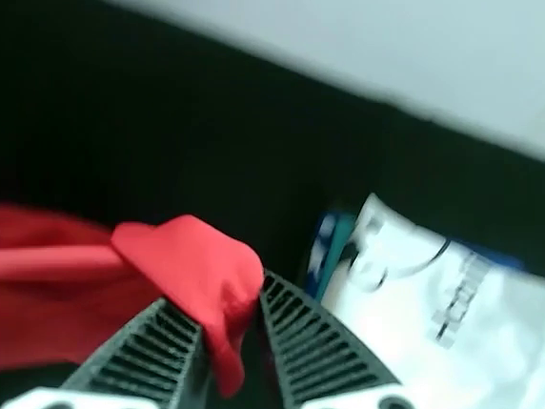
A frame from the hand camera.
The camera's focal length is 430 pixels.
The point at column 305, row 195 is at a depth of 39.4 centimeters.
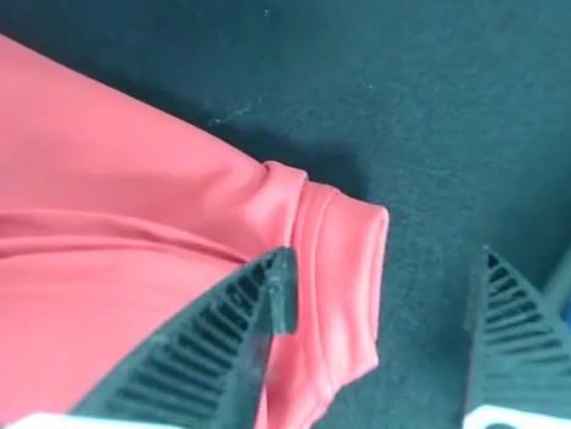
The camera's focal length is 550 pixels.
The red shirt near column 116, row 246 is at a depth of 17.4 centimeters.
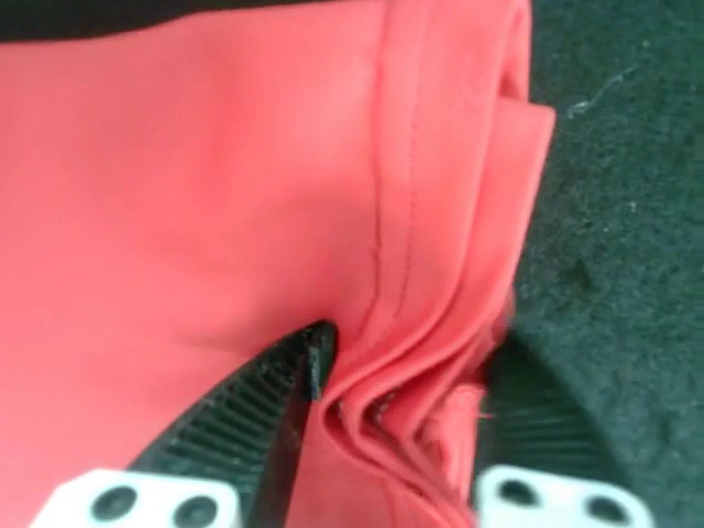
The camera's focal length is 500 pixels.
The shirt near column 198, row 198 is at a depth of 12.1 centimeters.
